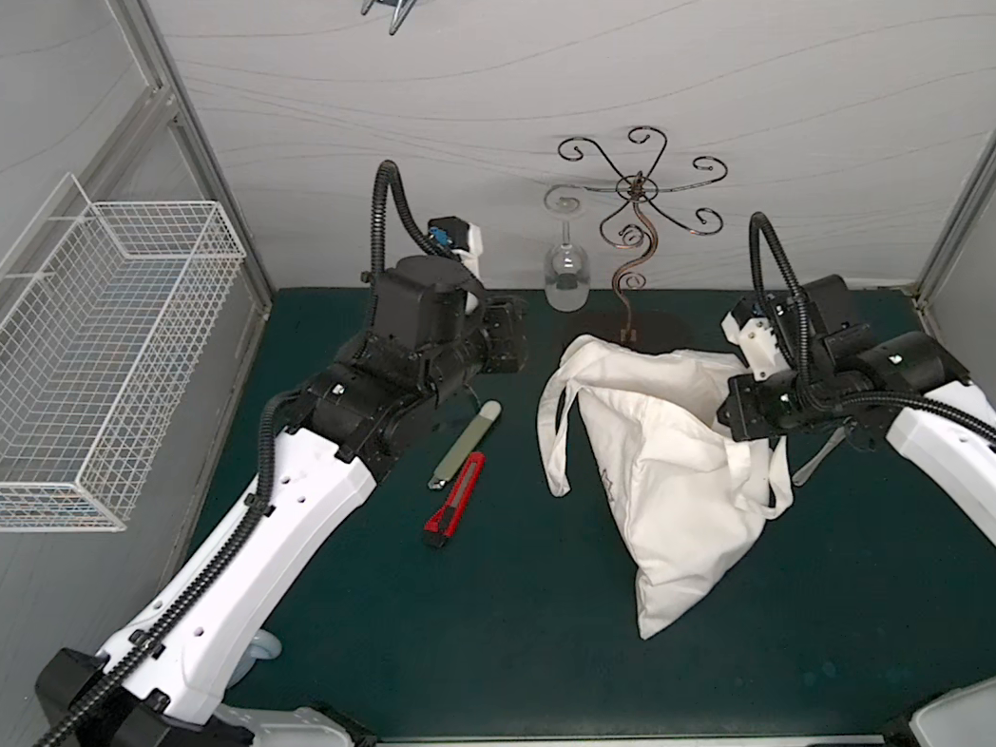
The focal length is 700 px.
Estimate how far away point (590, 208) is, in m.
0.871
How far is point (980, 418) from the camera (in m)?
0.510
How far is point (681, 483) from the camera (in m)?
0.847
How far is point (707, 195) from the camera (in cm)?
92.4
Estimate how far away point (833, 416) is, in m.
0.587
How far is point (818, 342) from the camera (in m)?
0.597
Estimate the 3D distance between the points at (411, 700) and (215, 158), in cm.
82.3
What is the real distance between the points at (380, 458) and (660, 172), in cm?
61.7
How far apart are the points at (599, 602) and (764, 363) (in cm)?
38.2
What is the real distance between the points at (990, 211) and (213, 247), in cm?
112.4
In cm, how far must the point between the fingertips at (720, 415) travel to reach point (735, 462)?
8.7
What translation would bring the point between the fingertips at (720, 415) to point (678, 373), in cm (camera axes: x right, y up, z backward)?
-3.8, 4.6, -7.1
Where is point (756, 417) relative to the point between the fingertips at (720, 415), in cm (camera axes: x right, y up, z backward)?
1.3, 0.7, 10.4
